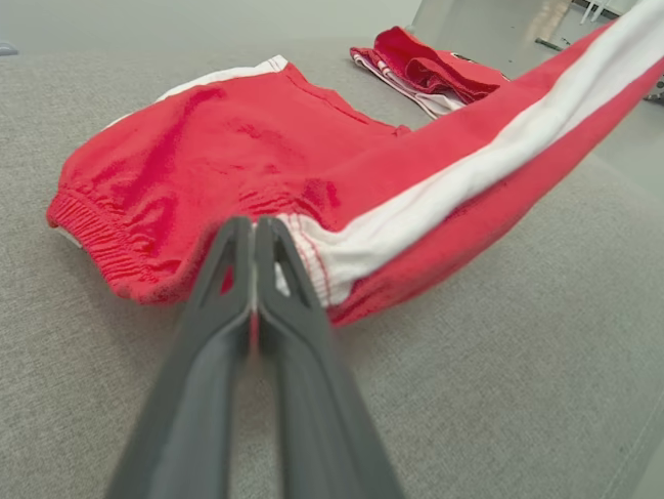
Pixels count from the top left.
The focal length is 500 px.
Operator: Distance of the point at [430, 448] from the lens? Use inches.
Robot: 10.0
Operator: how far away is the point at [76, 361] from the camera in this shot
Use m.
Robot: 0.201
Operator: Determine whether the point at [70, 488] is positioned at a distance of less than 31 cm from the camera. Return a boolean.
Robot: true
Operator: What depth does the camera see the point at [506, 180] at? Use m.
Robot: 0.168
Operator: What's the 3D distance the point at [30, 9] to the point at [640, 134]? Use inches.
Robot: 88.3
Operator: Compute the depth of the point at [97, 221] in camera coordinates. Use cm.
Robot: 21.4
